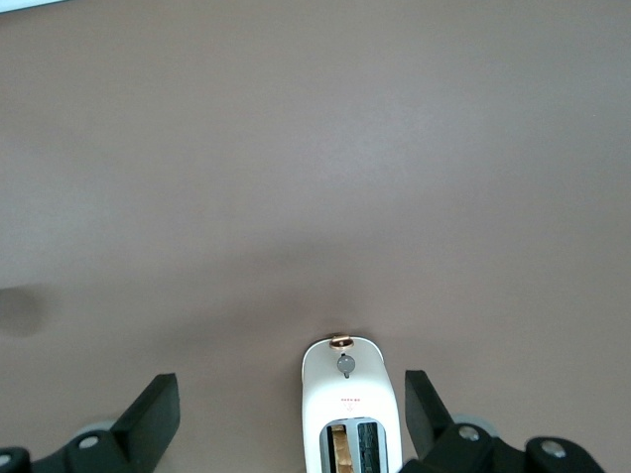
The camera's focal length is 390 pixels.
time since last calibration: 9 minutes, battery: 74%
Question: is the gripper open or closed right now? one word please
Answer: open

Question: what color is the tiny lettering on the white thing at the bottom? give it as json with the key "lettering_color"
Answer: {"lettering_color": "red"}

Question: I want to know how far pixel 608,243 is from the camera. Use mm.
Answer: Approx. 618 mm

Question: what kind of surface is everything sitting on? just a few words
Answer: a plain, smooth greyish-beige surface

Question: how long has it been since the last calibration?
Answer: it's been 9 minutes since the last calibration.

Question: Depth to pixel 108,38, please. Use mm.
Answer: Approx. 597 mm

